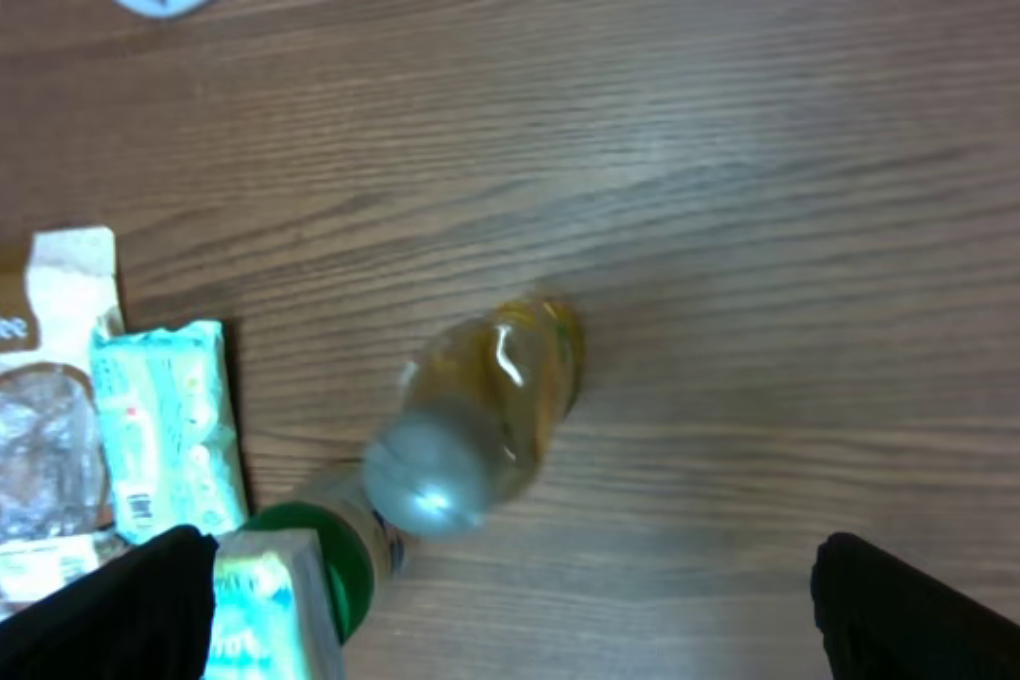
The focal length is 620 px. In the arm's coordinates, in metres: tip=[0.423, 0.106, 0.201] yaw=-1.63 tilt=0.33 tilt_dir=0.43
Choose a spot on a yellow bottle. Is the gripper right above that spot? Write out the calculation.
Yellow bottle: pixel (456, 454)
Spot straight below the gripper: (597, 351)
Gap right in the picture ≈ -0.023 m
Gap up in the picture ≈ 0.002 m
Picture right, in the arm's axes = (cos(yaw), sin(yaw)) = (cos(-1.63), sin(-1.63)) = (-0.059, -0.998)
Picture up, in the arm's axes = (-sin(yaw), cos(yaw)) = (0.998, -0.059)
Move = gap right · picture right + gap up · picture up = -0.023 · (-0.059, -0.998) + 0.002 · (0.998, -0.059) = (0.003, 0.023) m
Goal = tip + move = (0.423, 0.106) + (0.003, 0.023) = (0.426, 0.129) m
Distance to move = √(0.003² + 0.023²) = 0.023 m
Lined up (within 0.02 m)? 0.023 ≥ 0.02, so no
